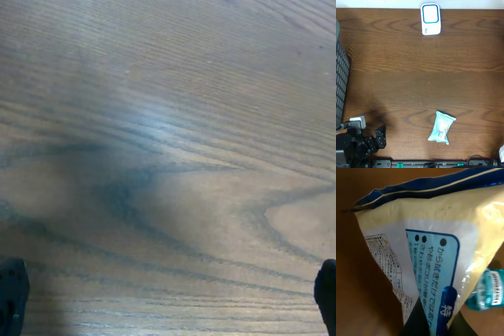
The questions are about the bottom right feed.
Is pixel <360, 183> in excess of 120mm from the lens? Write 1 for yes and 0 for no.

1

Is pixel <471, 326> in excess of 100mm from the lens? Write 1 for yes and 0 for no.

1

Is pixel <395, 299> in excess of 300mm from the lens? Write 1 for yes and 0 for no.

0

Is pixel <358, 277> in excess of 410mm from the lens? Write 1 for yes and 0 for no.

0

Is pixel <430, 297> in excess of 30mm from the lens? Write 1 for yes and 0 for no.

1

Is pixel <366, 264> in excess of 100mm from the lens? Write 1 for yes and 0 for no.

1

